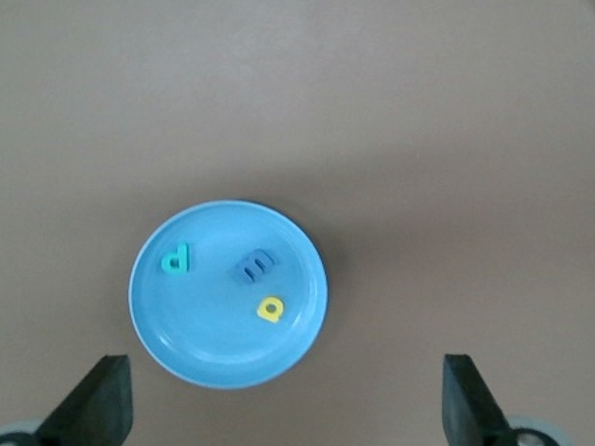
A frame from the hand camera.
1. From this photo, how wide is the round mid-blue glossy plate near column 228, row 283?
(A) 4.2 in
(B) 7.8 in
(B) 7.8 in
